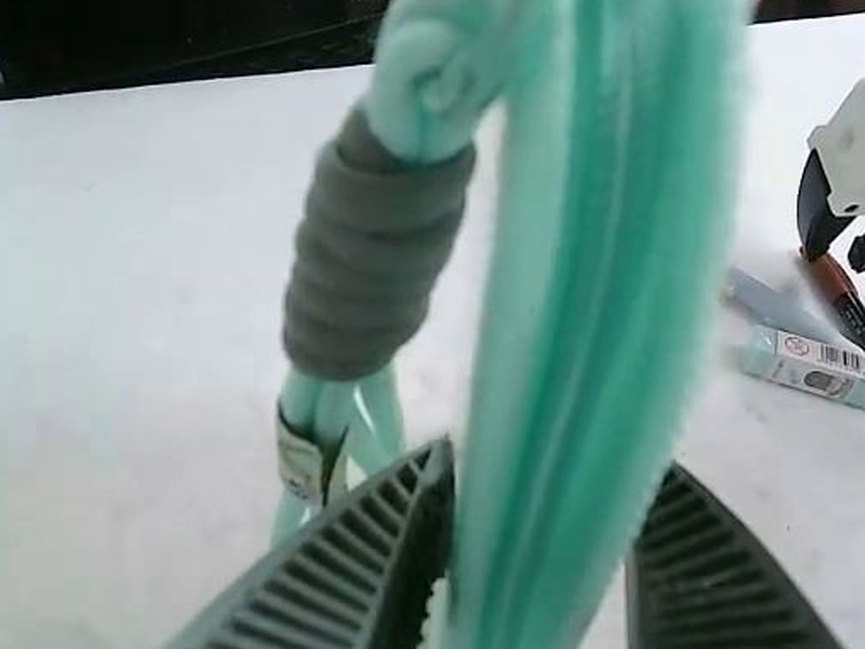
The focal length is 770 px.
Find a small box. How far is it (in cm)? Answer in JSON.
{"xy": [833, 372], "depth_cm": 31.9}
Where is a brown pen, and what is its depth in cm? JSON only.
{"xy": [833, 281], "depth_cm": 37.4}
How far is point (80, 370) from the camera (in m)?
0.29
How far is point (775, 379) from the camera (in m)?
0.33
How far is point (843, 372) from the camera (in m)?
0.32
